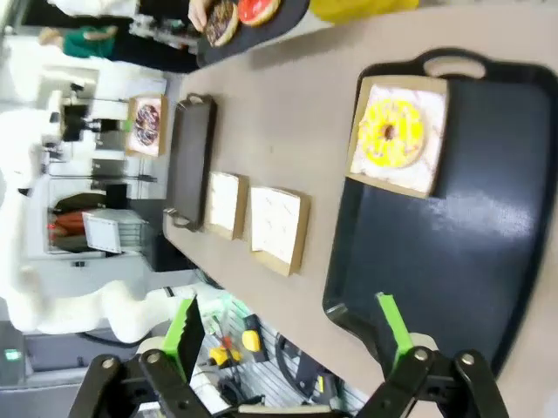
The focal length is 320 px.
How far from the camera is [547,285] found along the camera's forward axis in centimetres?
25.3

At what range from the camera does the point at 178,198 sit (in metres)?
1.010

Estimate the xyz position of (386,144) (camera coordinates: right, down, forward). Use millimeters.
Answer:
(135, -90, 377)

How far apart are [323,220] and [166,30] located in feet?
9.448

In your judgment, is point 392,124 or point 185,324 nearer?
point 185,324

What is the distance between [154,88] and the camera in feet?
12.426

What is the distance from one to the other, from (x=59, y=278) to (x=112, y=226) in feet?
8.820

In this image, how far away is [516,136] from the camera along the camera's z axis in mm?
275

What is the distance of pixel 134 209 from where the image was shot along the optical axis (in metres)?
2.144

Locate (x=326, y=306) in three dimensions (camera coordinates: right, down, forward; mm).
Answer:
(73, 140, 477)

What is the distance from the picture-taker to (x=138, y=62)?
2.410 m

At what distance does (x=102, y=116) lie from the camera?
136.64 inches

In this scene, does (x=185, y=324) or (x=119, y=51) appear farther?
(x=119, y=51)

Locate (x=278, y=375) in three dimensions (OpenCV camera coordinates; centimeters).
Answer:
(-0.4, 46.7, 84.8)

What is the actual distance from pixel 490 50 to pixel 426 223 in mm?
239

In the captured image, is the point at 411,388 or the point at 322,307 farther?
the point at 322,307

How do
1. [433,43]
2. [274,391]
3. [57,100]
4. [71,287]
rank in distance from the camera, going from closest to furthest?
[433,43] < [57,100] < [274,391] < [71,287]

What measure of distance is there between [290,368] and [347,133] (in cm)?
64.3

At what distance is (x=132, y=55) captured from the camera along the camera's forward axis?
90.88 inches

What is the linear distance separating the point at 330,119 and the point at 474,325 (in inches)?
14.86

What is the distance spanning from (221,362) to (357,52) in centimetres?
96.3

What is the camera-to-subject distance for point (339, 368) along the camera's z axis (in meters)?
0.491

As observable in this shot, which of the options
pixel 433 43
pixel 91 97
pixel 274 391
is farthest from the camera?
pixel 91 97
